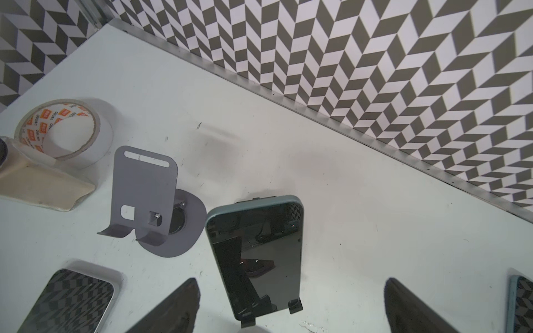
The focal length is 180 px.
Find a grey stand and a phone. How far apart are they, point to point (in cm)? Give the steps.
Grey stand: pixel (167, 223), depth ≈ 19.2 cm
Phone: pixel (254, 230), depth ≈ 14.4 cm
Offset across the image ≈ 9.9 cm
Depth offset = 19.2 - 14.4 = 4.8 cm
Straight-line distance = √(offset across the image² + depth offset²) = √(9.9² + 4.8²) = 11.0 cm
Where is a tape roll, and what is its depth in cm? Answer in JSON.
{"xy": [76, 143], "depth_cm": 26.7}
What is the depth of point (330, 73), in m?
0.30
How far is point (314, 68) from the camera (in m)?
0.30
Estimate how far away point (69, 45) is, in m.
0.36
